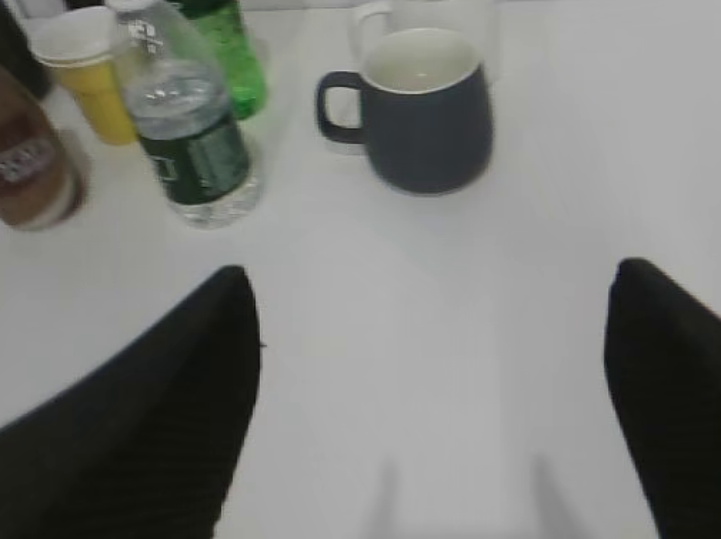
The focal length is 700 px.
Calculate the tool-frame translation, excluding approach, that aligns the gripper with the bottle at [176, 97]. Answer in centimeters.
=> 14 cm to the left, then 5 cm down
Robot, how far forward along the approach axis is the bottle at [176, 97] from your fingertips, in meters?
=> ~0.28 m
